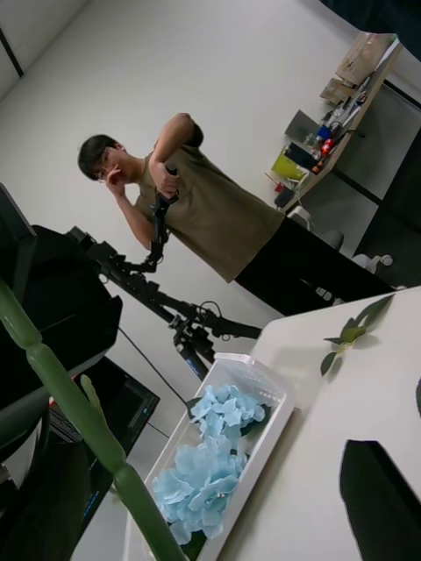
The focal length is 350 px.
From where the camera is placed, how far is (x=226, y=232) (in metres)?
1.366

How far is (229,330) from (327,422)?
551mm

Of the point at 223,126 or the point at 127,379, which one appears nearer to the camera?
the point at 127,379

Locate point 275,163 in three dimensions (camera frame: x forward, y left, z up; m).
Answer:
(2.415, -0.489, 0.831)

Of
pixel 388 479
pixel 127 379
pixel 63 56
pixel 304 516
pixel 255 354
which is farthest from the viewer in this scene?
pixel 63 56

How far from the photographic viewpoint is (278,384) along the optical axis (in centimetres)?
54.7

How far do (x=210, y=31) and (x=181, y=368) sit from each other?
2.439 m

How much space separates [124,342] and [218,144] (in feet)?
5.031

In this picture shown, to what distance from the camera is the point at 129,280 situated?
39.94 inches

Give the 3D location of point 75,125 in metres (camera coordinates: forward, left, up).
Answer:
(2.381, 0.906, 1.087)

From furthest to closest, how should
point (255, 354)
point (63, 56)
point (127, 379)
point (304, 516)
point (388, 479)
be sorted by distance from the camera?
point (63, 56) > point (127, 379) > point (255, 354) > point (304, 516) > point (388, 479)

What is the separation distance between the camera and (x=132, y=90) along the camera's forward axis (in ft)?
8.003

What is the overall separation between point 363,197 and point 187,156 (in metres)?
1.860

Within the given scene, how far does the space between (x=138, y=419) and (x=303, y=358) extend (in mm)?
1615

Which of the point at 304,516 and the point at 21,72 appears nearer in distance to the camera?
the point at 304,516

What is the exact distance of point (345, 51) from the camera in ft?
8.624

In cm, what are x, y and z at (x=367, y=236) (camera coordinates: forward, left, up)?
(258.5, -121.1, 34.3)

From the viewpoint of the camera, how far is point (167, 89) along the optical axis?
2466 millimetres

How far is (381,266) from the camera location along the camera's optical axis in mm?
2145

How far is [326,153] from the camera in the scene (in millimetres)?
1928

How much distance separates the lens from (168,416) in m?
2.179

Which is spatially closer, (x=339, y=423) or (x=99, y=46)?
(x=339, y=423)

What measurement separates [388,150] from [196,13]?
1.795m
